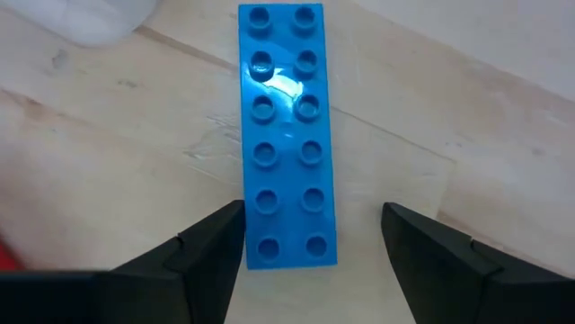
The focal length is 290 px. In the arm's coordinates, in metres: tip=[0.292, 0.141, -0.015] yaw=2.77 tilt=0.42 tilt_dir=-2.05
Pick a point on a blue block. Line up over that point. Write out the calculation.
Blue block: at (286, 143)
Spot straight below the gripper: (315, 213)
Gap right in the picture ≈ -0.012 m
Gap up in the picture ≈ 0.024 m
Picture right, in the arm's axes = (cos(yaw), sin(yaw)) = (cos(2.77), sin(2.77)) = (-0.932, 0.363)
Picture up, in the arm's axes = (-sin(yaw), cos(yaw)) = (-0.363, -0.932)
Move = gap right × picture right + gap up × picture up = -0.012 × (-0.932, 0.363) + 0.024 × (-0.363, -0.932) = (0.002, -0.027) m
New position = tip + move = (0.292, 0.141) + (0.002, -0.027) = (0.294, 0.114) m
Distance to move = √(0.002² + (-0.027)²) = 0.027 m
Lined up already (within 0.02 m)? 0.027 ≥ 0.02, so no
